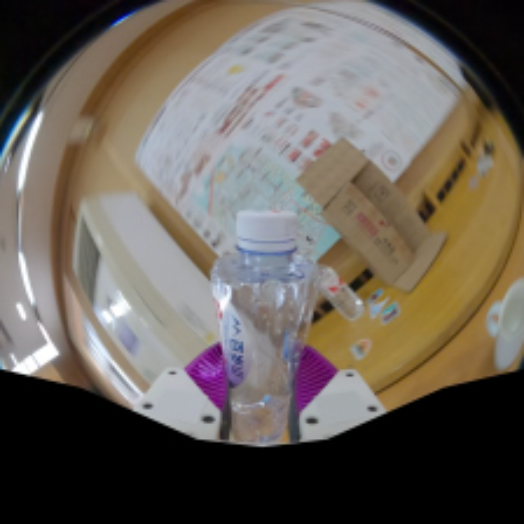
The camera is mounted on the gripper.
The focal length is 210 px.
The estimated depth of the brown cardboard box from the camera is 47.6 cm.
